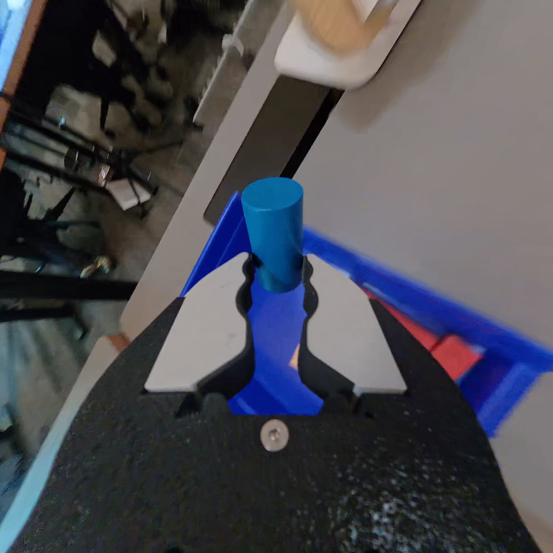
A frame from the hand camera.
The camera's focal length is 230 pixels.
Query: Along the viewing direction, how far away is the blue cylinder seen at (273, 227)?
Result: 10.7 cm
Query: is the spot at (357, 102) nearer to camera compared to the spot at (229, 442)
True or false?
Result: false
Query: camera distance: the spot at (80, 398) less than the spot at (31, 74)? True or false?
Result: true
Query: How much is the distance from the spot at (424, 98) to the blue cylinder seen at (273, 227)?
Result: 29.5 cm
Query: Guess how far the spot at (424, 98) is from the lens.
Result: 26.6 cm
